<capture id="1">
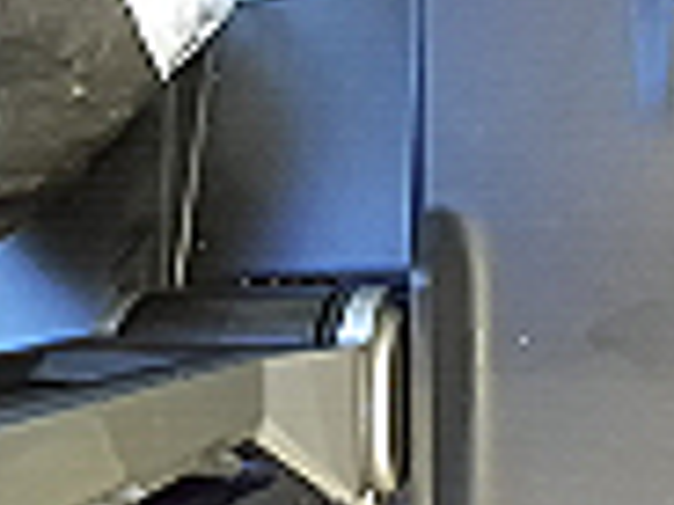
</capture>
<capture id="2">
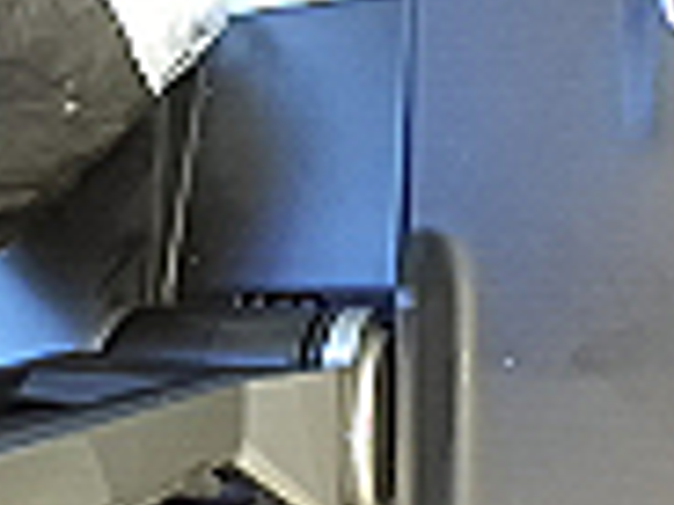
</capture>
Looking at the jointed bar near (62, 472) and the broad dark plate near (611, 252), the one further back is the broad dark plate.
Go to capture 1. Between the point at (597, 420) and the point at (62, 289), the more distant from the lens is the point at (62, 289).
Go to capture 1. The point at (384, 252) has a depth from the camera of 45.0 cm.
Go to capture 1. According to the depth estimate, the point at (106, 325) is 39.7 cm from the camera.
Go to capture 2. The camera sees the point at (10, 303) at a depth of 52.1 cm.
